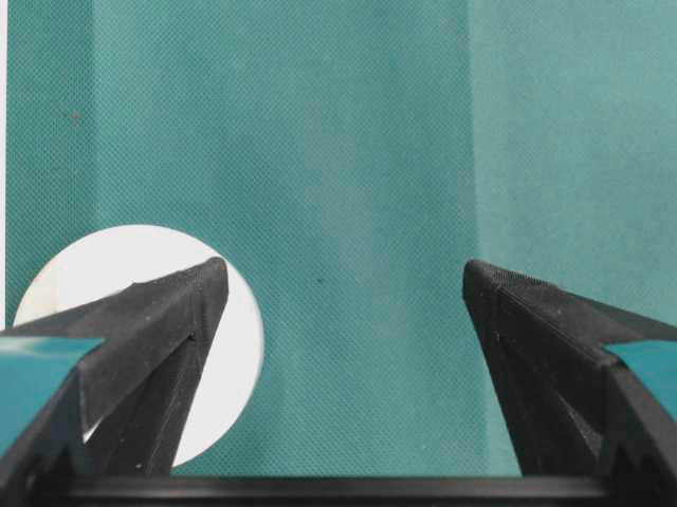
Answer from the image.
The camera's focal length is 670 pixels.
Which one's nearer, the spot at pixel x=125, y=94 or the spot at pixel x=133, y=459? The spot at pixel x=133, y=459 is closer.
Can you tell how far the spot at pixel x=564, y=393 is from the camera? Report lengths in cm. Approximately 10.7 centimeters.
how much deeper in the frame is the spot at pixel x=315, y=30 than the spot at pixel x=632, y=365
Report lengths in cm. 14.7 centimeters.
What is the depth separation between the spot at pixel x=615, y=463 and the spot at pixel x=581, y=74, the farther of the two? Report lengths in cm. My estimate is 15.3 centimeters.
The spot at pixel x=133, y=459 is how far from the spot at pixel x=581, y=74? Report lengths in cm. That's roughly 20.3 centimeters.
